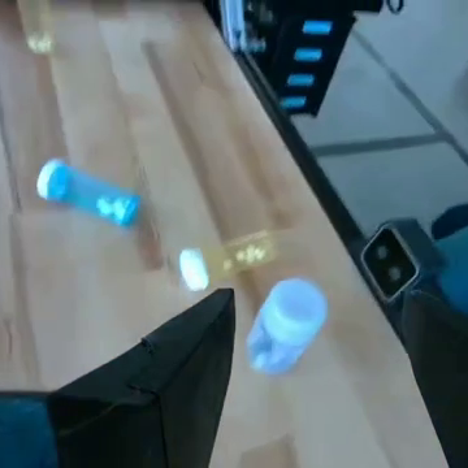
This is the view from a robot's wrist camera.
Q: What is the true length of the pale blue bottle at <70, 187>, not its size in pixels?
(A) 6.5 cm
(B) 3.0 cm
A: (A) 6.5 cm
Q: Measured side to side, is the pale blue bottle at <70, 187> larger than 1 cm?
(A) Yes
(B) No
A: (A) Yes
